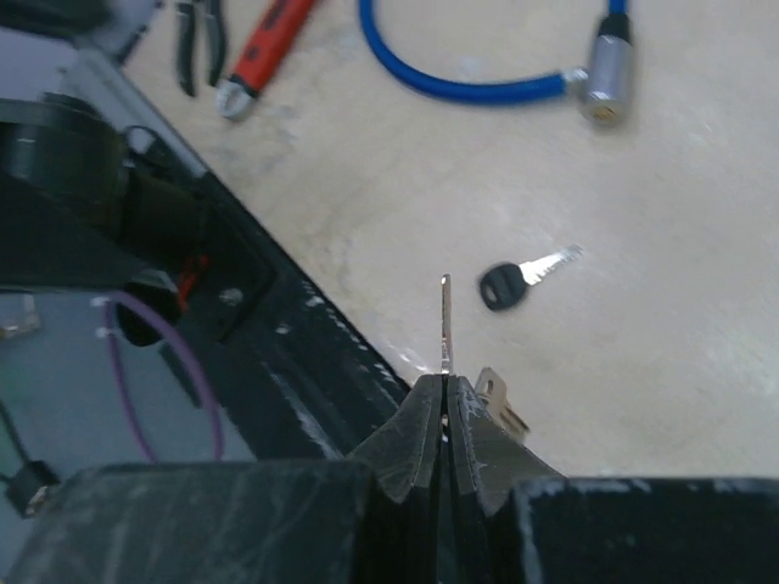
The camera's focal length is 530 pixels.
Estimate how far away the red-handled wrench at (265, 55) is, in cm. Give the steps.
Actual span ~ 3.3 cm
Edge pixels: (246, 43), (279, 64)
Span in pixels = sqrt((279 - 246)**2 + (64 - 43)**2) = 39 px
Depth = focal length * actual span / span in pixels = 530 * 3.3 / 39 = 44.8 cm
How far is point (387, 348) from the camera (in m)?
0.339
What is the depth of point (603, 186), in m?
0.300
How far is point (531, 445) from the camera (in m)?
0.290
